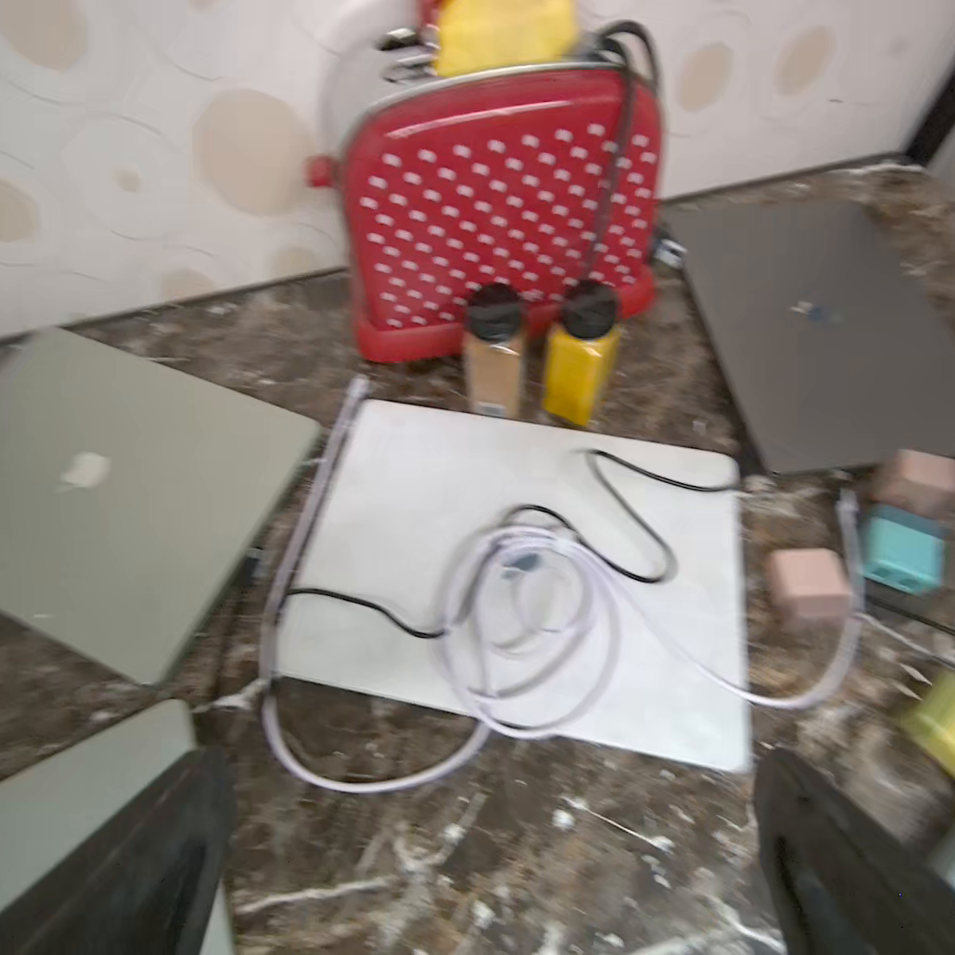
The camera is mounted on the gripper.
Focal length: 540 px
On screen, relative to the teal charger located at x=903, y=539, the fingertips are lower.
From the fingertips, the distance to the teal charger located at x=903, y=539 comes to 0.40 metres.
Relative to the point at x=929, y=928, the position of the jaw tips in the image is higher.
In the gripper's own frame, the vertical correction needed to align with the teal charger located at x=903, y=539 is 0.11 metres down.
